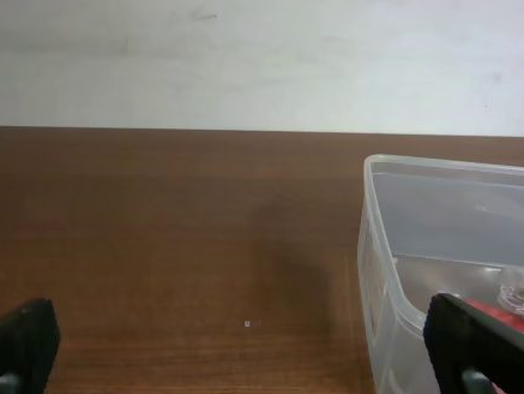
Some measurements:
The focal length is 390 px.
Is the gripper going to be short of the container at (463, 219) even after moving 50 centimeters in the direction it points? No
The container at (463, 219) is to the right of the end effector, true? Yes
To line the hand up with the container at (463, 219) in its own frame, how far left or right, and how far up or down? Right 19.5 centimeters / down 11.2 centimeters
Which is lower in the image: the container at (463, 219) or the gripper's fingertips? The gripper's fingertips
